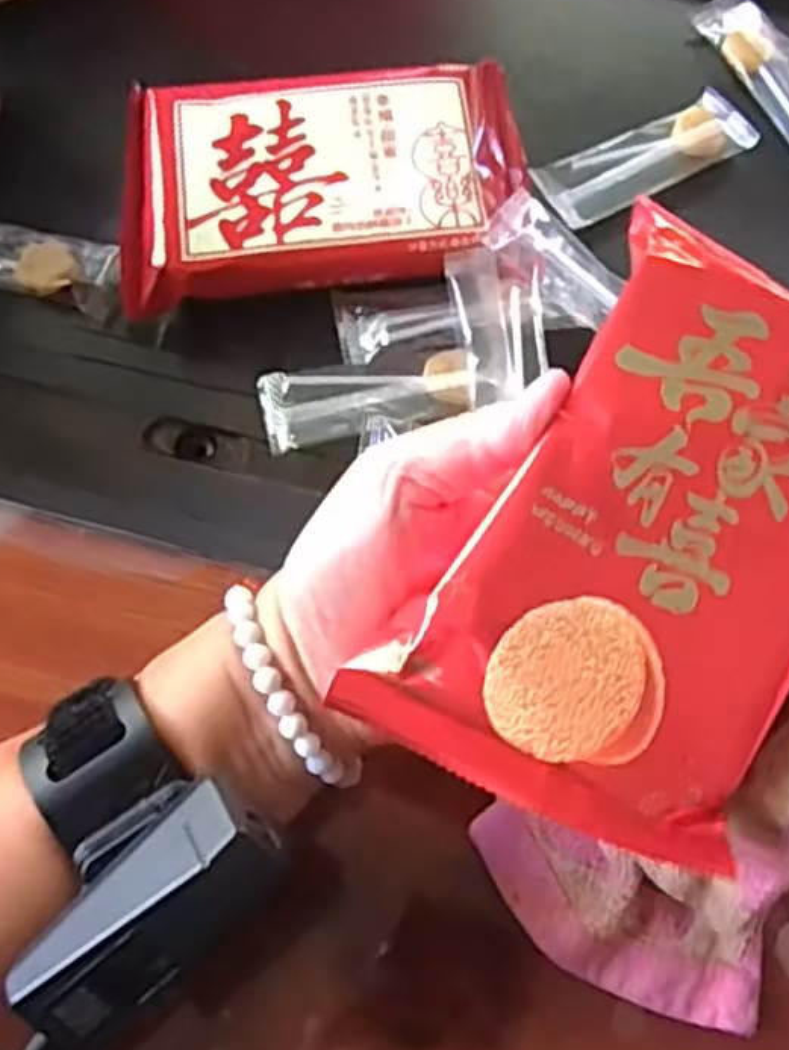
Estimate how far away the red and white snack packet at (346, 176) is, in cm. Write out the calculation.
Endpoints: (121, 208), (526, 176)
Physical size ≈ 17.9 cm
Size in the image = √((526 - 121)² + (208 - 176)²) = 406 px
Focal length ≈ 960 px
Distance from the camera = focal length · physical size / size in the image = 960 · 17.9 / 406 = 42.3 cm
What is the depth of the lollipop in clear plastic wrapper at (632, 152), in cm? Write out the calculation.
Endpoints: (545, 201), (740, 112)
Physical size ≈ 10.1 cm
Size in the image = √((740 - 545)² + (201 - 112)²) = 214 px
Distance from the camera = focal length · physical size / size in the image = 960 · 10.1 / 214 = 45.3 cm
